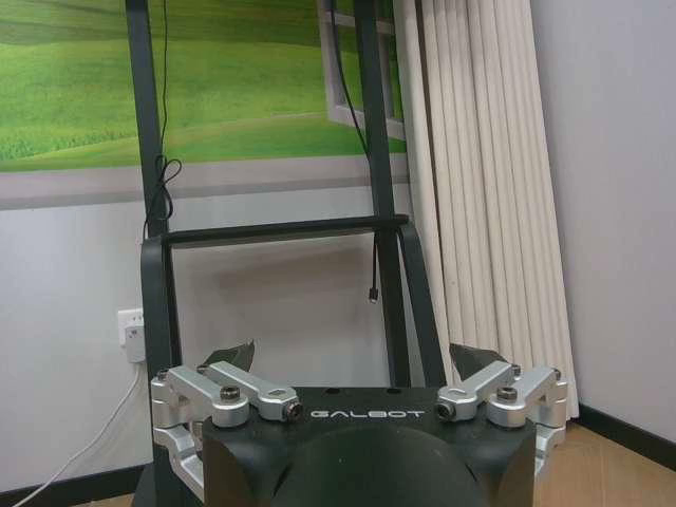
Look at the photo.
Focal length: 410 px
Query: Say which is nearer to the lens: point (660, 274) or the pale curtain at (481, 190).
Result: Point (660, 274).
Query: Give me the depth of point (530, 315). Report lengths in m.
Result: About 1.055 m.
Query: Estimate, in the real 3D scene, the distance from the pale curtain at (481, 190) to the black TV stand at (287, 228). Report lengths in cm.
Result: About 54.3 cm.
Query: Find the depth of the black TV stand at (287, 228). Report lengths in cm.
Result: About 76.7 cm.
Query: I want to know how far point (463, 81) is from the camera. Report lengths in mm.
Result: About 1031 mm.
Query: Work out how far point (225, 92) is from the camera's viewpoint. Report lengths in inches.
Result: About 40.9 in.
